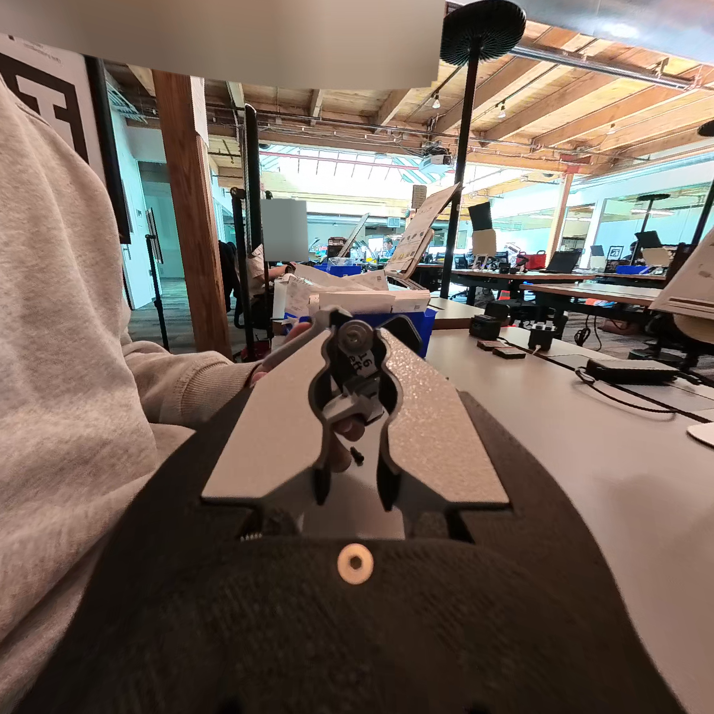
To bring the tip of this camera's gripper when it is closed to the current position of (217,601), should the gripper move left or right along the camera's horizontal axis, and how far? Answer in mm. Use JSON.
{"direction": "left", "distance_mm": 21}

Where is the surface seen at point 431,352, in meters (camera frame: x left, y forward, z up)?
(-0.170, 0.686, 0.010)

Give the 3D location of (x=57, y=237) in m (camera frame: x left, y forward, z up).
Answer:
(0.201, 0.201, 0.080)

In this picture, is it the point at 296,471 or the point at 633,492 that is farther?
the point at 633,492

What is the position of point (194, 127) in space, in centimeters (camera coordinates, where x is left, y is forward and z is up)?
(82.4, 152.0, 116.5)

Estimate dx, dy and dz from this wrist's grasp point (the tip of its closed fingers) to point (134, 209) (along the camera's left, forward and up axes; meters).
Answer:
(3.481, 4.533, 2.292)

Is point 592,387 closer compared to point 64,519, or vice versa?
point 64,519

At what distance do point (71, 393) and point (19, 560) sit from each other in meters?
0.104

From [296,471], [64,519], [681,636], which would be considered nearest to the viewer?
[296,471]

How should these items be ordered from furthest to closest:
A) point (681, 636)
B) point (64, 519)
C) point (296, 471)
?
point (681, 636) > point (64, 519) > point (296, 471)

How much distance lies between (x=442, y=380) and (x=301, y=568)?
0.220 ft

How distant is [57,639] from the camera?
12.5 cm

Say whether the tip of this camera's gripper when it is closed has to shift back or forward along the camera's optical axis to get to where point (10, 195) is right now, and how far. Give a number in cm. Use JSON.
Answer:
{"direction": "forward", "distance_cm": 3.1}

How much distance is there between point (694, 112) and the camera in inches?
185.62

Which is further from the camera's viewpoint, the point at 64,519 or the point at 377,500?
the point at 377,500

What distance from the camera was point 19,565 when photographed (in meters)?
0.119

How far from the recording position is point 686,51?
2207 millimetres

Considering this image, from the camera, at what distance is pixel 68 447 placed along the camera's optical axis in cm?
16.9

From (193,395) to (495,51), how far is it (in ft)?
6.839

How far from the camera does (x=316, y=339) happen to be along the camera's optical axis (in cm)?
12.0

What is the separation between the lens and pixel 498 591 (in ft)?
0.154

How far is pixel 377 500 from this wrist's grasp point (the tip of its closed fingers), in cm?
18.4

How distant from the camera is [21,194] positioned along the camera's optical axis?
0.621ft

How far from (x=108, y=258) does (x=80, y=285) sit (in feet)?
0.195

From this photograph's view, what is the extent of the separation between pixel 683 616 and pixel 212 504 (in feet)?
0.964

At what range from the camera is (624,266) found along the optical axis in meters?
3.978

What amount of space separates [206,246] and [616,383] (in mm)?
1894
